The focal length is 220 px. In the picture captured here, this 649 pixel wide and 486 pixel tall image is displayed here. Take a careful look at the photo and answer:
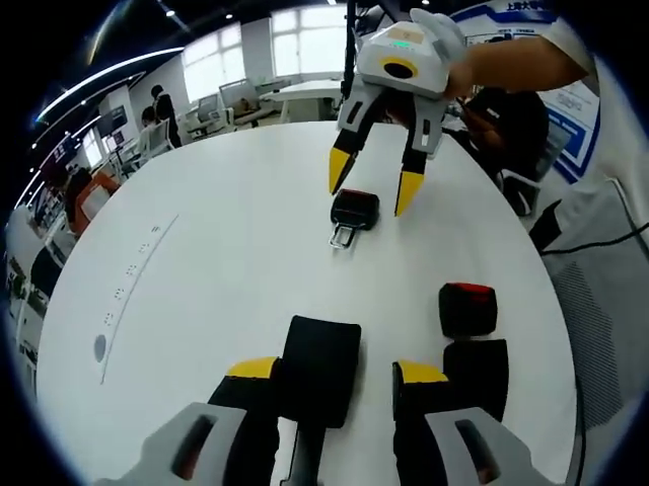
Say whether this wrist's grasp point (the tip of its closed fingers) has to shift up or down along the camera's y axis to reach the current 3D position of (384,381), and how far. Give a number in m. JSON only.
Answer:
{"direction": "down", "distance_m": 0.034}

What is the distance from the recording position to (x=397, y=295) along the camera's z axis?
186mm

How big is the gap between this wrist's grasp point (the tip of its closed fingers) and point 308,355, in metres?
0.024

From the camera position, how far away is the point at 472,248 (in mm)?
219

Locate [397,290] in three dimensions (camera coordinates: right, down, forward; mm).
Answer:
(57, 30, 189)

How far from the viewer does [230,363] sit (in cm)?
14.7

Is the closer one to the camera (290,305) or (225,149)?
(290,305)

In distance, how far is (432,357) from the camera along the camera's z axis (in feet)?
0.483

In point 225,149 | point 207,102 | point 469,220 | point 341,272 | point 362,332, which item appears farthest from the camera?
point 207,102

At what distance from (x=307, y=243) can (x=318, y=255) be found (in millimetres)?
22

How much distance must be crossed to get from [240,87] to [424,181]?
9.368 feet

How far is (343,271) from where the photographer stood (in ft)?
0.668

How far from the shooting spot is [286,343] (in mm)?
133

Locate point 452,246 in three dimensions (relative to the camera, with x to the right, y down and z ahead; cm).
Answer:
(13.7, -1.3, 22.1)

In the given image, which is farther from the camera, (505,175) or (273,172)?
(505,175)

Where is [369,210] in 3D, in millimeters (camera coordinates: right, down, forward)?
(38, -52, 228)

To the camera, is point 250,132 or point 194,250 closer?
point 194,250

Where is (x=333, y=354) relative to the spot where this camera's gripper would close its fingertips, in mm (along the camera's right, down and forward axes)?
(-4, 4, 13)

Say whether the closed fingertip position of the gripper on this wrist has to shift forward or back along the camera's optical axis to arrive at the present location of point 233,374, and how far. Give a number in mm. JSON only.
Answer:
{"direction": "back", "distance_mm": 35}

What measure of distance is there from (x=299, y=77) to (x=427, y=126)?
4551mm

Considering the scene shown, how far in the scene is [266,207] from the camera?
0.890ft

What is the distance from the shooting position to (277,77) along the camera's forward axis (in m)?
3.062

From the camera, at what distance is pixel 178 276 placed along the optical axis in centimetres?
20.2

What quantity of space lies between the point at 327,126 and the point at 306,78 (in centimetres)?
411.7

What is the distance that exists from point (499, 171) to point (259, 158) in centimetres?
85.4

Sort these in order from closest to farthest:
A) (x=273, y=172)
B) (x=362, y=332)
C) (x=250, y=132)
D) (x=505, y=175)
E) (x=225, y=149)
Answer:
(x=362, y=332), (x=273, y=172), (x=225, y=149), (x=250, y=132), (x=505, y=175)

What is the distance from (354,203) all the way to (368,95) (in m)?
0.121
